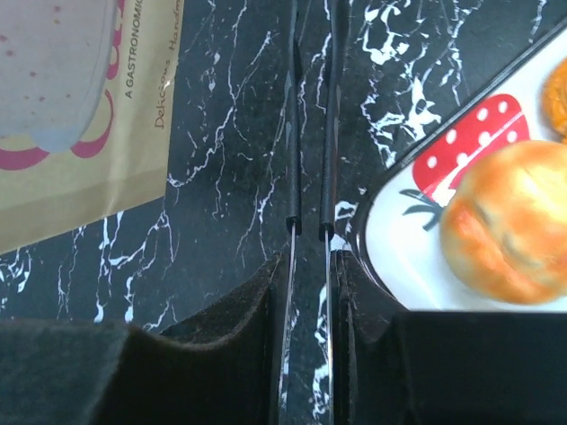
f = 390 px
If the goal is to get the round roll near [531, 214] nearer the photo's vertical midline, should I tap its right or left side?
Answer:
right
If this photo were rotated 90 degrees counterclockwise, would the white red-spotted tray near [501, 119] end up nearer the top or bottom?
Answer:
top
